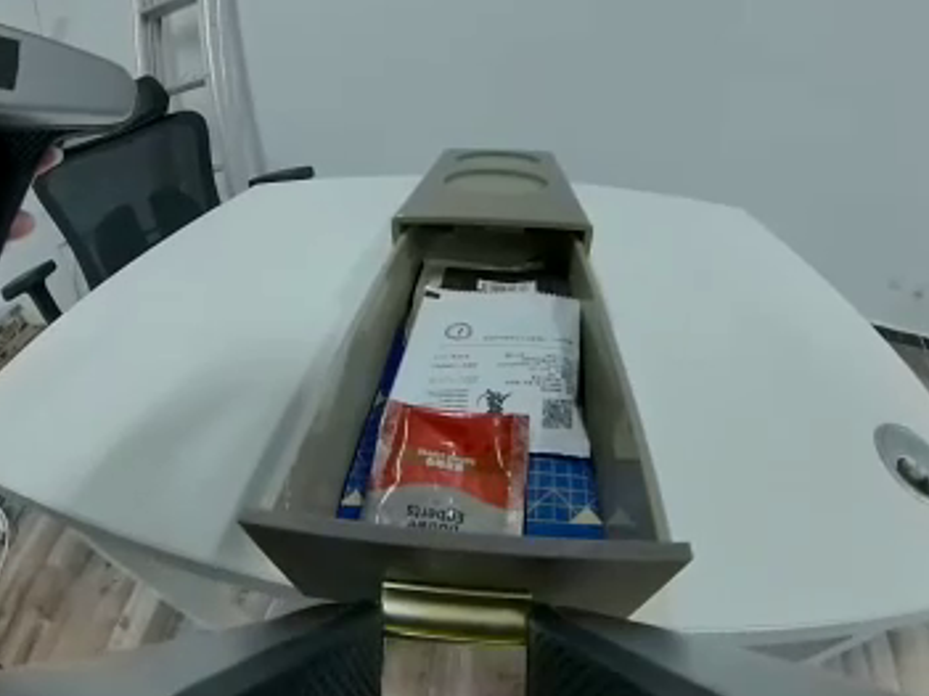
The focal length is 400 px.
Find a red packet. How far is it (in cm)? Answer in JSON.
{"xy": [448, 464], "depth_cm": 14.4}
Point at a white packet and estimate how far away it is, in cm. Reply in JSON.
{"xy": [493, 353], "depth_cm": 17.8}
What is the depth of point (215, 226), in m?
0.449
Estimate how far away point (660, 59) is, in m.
1.101
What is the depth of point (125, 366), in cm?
23.5
